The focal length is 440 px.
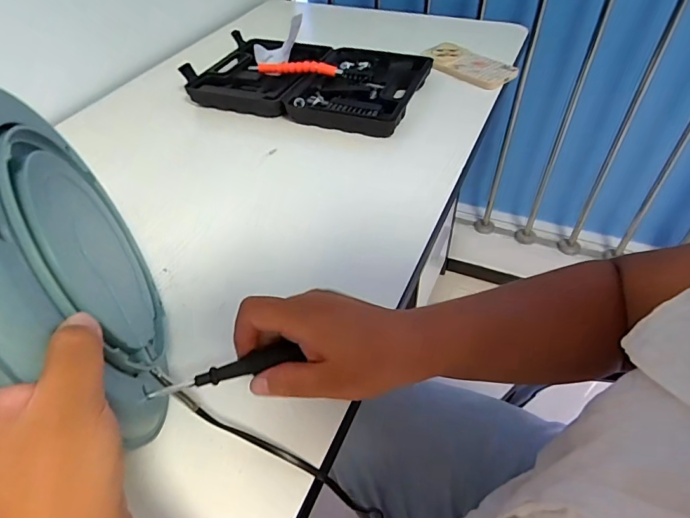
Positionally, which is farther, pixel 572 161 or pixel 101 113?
pixel 572 161

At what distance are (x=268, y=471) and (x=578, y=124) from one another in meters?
1.22

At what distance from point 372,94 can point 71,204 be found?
485mm

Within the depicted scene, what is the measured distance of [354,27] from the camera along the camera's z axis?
3.539ft

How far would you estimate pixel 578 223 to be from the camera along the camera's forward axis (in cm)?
132.5

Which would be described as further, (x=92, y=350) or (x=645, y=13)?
(x=645, y=13)

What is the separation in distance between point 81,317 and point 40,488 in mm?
73

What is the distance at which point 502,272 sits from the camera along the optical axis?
144.6 cm

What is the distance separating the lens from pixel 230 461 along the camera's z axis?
0.32m

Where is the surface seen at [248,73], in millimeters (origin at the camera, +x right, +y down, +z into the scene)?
(-160, -306, 725)

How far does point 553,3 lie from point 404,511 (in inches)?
39.32

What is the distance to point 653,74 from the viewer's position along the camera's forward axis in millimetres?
989

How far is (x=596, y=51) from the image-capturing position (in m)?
1.01

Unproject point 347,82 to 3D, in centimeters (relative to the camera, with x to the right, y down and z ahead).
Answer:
(0.3, -27.0, 67.0)

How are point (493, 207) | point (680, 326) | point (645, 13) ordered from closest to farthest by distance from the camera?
point (680, 326), point (645, 13), point (493, 207)

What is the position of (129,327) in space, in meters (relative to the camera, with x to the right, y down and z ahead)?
(-0.137, 0.044, 0.278)

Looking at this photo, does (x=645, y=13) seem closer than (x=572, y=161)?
Yes

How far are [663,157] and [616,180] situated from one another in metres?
0.12

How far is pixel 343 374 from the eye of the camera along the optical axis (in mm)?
260

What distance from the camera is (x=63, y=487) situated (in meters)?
0.17

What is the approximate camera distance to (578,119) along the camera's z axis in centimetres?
116.2

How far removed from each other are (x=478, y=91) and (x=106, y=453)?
707 millimetres

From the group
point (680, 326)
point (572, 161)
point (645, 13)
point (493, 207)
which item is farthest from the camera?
point (493, 207)
